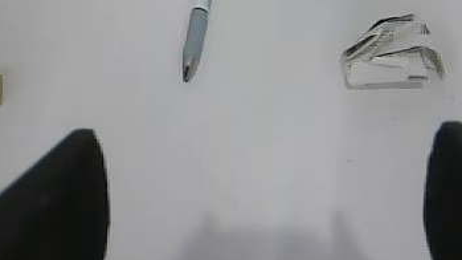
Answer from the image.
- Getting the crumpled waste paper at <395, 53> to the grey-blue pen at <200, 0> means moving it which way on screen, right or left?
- Left
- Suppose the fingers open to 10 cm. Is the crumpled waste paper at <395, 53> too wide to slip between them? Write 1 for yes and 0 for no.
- 0
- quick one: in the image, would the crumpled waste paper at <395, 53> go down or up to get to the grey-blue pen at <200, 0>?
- Up
